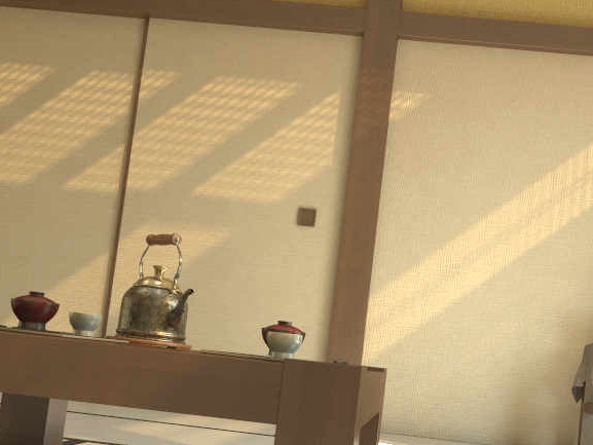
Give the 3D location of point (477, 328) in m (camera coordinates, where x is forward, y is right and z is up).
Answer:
(4.94, 1.00, -0.58)

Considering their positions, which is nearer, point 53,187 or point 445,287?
point 445,287

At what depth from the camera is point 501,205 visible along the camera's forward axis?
5039 millimetres

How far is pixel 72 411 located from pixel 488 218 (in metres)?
2.43

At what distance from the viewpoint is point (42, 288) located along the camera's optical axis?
5.36 m

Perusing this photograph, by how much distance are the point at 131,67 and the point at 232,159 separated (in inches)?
32.9

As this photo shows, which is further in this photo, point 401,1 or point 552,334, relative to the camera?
point 401,1

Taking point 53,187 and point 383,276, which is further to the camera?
point 53,187

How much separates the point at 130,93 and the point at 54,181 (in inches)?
26.5

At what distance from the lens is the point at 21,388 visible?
155cm

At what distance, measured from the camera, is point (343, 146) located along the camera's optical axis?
5221mm

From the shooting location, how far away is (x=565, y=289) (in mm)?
4913

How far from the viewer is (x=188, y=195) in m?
5.30

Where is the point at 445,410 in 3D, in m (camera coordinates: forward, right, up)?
(4.90, 0.81, -1.03)

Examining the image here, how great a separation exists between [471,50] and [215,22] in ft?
4.88

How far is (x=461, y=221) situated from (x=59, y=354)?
375 centimetres

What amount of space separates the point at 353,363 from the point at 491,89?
1.73 meters

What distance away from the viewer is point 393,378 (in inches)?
196

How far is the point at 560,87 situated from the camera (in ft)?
16.7

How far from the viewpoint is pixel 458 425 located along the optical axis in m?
4.88

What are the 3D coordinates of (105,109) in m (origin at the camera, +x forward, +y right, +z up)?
(5.48, -1.11, 0.65)
